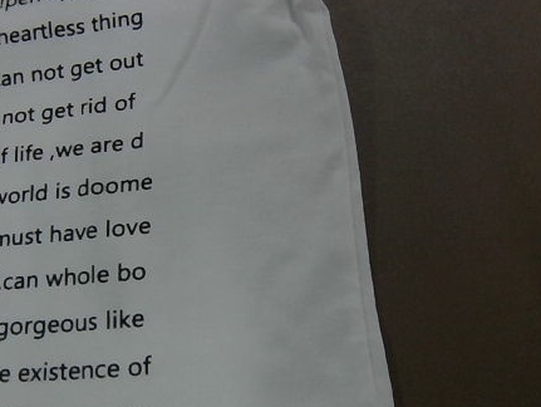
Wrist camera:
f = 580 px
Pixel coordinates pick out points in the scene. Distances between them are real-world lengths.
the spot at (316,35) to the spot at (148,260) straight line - 14 centimeters
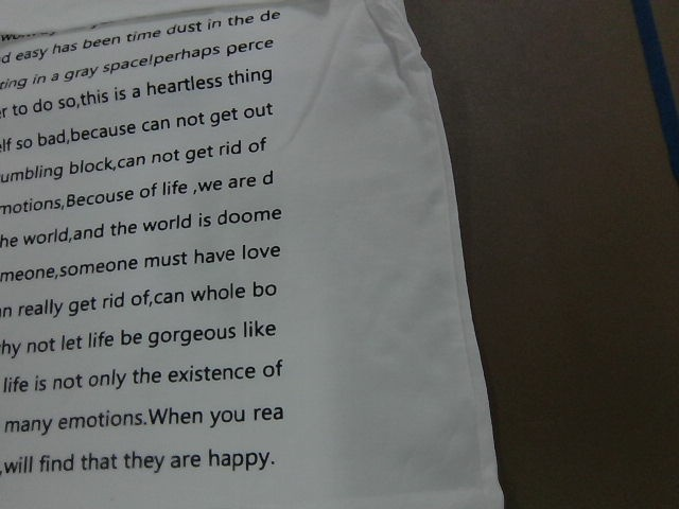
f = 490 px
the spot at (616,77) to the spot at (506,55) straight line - 6 centimeters
